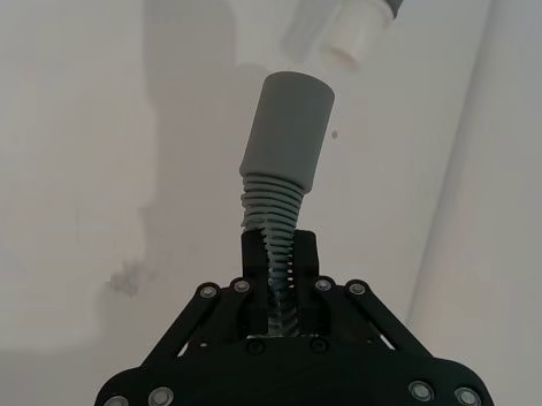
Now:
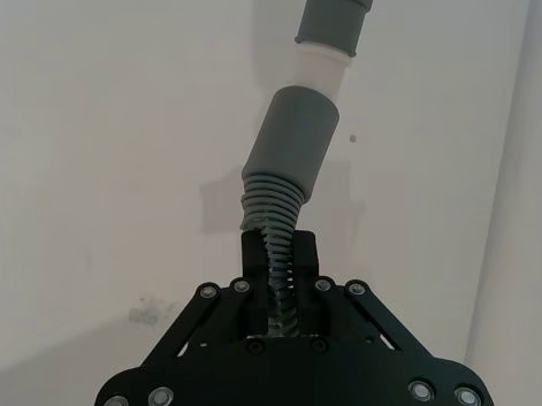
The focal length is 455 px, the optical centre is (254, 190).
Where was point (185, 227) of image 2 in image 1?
[181, 193]
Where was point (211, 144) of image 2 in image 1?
[216, 113]
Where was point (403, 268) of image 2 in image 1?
[364, 265]
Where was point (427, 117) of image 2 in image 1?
[399, 128]
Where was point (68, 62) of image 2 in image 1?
out of view
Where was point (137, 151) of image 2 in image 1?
[145, 105]
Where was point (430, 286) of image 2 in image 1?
[383, 286]
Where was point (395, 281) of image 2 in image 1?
[356, 276]
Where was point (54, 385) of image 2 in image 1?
[22, 348]
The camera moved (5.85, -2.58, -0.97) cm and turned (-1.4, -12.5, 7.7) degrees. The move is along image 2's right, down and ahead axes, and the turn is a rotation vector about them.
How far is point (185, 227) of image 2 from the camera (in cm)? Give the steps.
Same point in image 1: (181, 193)
Lens distortion: small
With the camera's turn undone = (181, 193) rotated by (1.4, 12.5, -7.7) degrees = (281, 185)
Parallax in x = 281 - 185 = 96 px
Pixels from centre = 281 - 254 = 27 px
Depth = (focal length * move right - pixels from centre * move ahead) / parallax = (455 * 5.85 - 27 * (-0.97)) / 96 = (2661.75 - (-26.19)) / 96 = 2687.94 / 96 = 28.0 cm
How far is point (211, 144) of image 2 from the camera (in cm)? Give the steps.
Same point in image 1: (216, 113)
Lens distortion: small
With the camera's turn undone = (216, 113) rotated by (1.4, 12.5, -7.7) degrees = (305, 100)
Parallax in x = 305 - 211 = 94 px
Pixels from centre = 305 - 254 = 51 px
Depth = (focal length * move right - pixels from centre * move ahead) / parallax = (455 * 5.85 - 51 * (-0.97)) / 94 = (2661.75 - (-49.47)) / 94 = 2711.22 / 94 = 28.8 cm
